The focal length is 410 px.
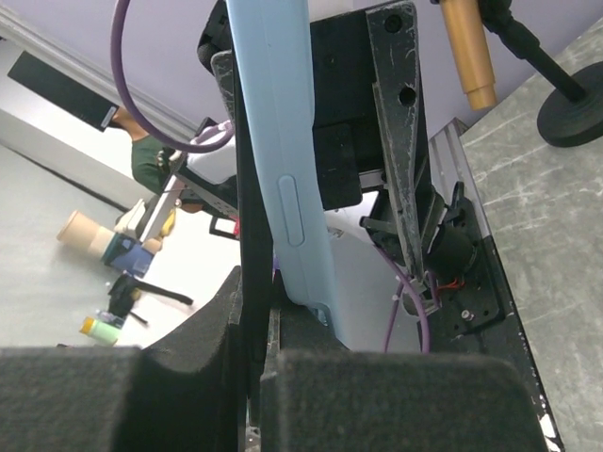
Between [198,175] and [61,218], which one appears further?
[61,218]

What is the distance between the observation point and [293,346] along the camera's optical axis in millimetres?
78

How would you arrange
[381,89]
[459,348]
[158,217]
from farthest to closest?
[158,217] → [459,348] → [381,89]

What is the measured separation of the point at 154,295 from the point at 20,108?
1711 mm

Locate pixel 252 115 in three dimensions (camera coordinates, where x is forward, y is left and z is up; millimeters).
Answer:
(84, 10, 23)

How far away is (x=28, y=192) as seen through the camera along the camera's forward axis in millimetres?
2841

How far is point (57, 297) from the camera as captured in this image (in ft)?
8.493

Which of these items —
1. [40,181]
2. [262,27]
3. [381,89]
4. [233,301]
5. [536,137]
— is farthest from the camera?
[40,181]

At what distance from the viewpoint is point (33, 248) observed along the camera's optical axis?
8.748 feet

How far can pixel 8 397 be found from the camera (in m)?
0.030

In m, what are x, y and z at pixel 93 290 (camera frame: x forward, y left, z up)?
(2.724, 1.429, -0.443)

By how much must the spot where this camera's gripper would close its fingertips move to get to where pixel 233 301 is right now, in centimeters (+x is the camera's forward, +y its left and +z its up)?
(-4.5, 0.4, -0.1)

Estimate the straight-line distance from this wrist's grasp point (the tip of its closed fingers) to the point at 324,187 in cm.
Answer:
9.7

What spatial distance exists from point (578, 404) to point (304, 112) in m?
0.389

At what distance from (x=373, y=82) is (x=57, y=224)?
3.187m

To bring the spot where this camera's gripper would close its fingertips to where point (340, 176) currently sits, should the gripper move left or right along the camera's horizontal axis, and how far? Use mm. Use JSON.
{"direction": "right", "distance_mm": 35}

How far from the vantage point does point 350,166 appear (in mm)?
227

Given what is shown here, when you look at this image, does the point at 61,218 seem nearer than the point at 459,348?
No

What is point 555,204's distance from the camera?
465 mm

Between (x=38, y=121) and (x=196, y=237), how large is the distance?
4.709 feet

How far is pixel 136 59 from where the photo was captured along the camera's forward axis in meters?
0.676

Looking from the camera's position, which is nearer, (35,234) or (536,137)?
(536,137)

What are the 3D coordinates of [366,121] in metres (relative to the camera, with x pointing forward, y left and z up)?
(0.216, -0.034, 0.055)

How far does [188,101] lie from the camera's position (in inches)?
28.23

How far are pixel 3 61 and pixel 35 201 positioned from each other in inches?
45.83

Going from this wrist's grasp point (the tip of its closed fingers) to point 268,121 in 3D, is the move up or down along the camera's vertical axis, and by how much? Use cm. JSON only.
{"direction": "up", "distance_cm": 4.0}

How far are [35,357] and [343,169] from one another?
205 millimetres
